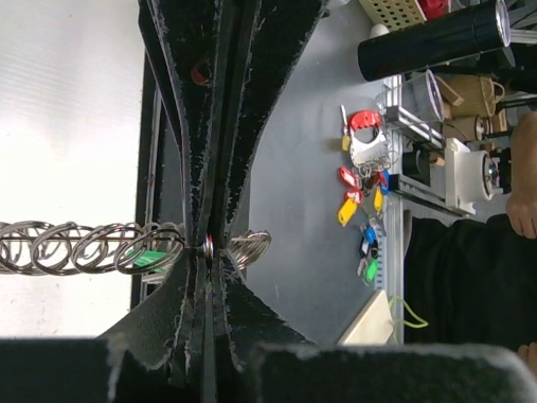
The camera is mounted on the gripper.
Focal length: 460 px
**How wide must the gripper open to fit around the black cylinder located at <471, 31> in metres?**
0.063 metres.

